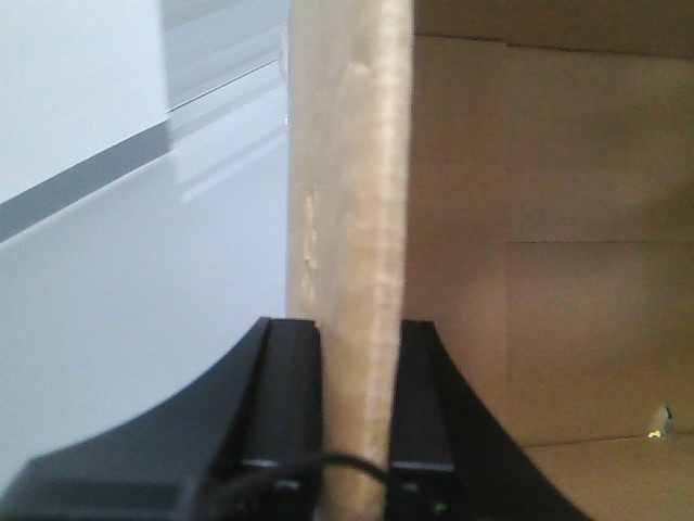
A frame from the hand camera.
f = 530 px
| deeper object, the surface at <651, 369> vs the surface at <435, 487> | The surface at <651, 369>. |
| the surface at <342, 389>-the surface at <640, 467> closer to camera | The surface at <342, 389>. |
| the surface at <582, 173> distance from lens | 34.5 cm. |
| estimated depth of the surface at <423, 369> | 9.3 cm. |
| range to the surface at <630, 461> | 32.4 cm. |
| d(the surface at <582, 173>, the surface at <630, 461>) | 17.8 cm. |
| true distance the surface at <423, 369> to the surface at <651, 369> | 32.3 cm. |
